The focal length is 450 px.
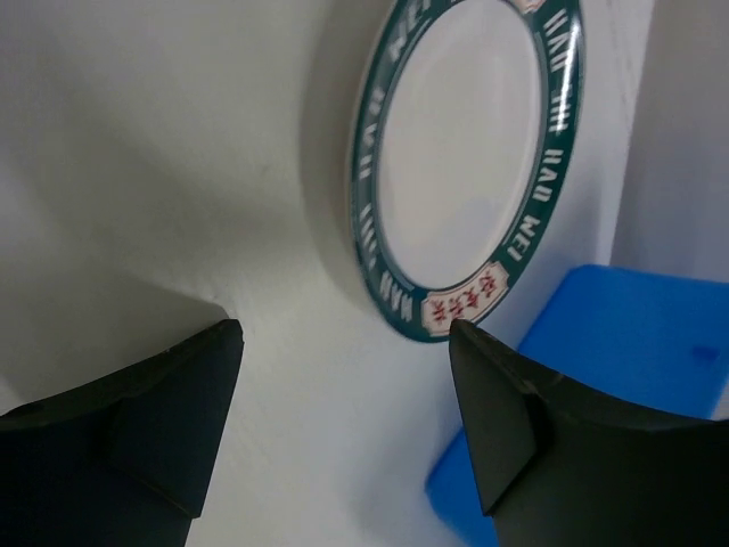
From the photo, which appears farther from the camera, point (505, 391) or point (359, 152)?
point (359, 152)

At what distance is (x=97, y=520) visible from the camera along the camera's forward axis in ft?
0.23

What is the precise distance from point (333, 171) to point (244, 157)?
3.6cm

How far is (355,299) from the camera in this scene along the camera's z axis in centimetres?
19.2

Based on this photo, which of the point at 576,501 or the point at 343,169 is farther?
the point at 343,169

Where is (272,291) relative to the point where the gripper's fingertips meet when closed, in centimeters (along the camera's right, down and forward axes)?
(-2.8, -1.2, 0.8)

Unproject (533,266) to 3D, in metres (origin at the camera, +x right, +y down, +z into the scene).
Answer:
(0.120, -0.010, 0.320)

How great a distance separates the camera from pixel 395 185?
7.09 inches

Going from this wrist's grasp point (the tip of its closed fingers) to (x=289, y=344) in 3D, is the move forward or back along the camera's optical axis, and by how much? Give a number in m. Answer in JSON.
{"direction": "forward", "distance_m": 0.023}

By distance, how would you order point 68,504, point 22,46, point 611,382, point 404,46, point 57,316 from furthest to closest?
point 611,382, point 404,46, point 57,316, point 22,46, point 68,504

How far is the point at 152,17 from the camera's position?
0.345ft

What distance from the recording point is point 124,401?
7.9cm

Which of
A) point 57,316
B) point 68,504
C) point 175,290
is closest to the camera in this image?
point 68,504

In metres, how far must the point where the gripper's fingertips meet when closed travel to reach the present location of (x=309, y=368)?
0.04

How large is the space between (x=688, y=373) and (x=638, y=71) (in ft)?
0.77

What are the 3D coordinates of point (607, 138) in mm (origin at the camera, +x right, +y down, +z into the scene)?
(188, -111, 345)

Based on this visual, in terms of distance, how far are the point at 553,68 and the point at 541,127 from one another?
0.03 meters

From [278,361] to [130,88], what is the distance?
103 mm

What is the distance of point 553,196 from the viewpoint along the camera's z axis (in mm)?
266

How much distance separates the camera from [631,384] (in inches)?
11.27

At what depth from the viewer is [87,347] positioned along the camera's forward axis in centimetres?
11.9

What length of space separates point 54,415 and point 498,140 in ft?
0.70

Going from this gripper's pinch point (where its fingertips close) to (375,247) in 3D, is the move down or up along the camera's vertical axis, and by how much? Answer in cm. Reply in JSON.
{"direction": "up", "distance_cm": 2.9}

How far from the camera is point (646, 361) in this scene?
29.2cm

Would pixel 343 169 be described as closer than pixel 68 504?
No

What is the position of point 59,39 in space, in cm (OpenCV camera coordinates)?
(-6.6, -5.2, 9.5)

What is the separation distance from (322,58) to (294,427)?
0.470 feet
